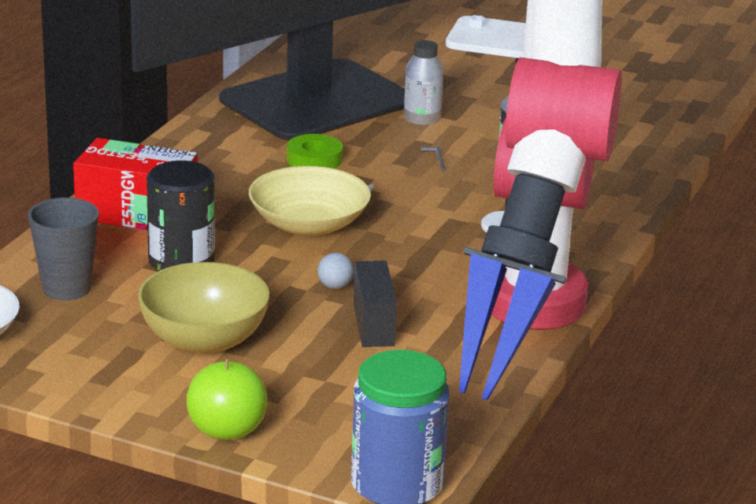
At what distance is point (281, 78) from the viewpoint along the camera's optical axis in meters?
2.698

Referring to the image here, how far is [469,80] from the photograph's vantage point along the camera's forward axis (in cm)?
273.8

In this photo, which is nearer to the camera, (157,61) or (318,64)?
(157,61)

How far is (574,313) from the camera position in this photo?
2164mm

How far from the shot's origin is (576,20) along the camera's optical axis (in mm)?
1881

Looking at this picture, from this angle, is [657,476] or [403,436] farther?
[657,476]

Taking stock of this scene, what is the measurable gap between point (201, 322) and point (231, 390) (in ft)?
0.780

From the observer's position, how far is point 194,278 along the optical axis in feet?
7.071

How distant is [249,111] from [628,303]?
1384 millimetres

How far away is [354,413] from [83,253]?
44.7 cm

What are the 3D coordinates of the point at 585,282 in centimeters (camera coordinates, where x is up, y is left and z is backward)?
(-3.3, -22.4, -218.5)

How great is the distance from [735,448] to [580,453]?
0.864 ft

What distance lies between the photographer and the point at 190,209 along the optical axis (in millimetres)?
2195

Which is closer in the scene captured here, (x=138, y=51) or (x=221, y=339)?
(x=221, y=339)

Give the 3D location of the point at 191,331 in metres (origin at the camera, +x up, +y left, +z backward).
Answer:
(-0.081, 0.188, -2.040)

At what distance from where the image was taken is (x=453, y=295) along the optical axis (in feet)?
7.278

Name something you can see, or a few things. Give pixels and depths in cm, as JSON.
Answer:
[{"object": "nut", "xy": [477, 21], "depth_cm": 226.4}, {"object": "jar", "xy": [399, 428], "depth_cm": 181.8}]

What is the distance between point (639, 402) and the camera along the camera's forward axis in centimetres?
349.5
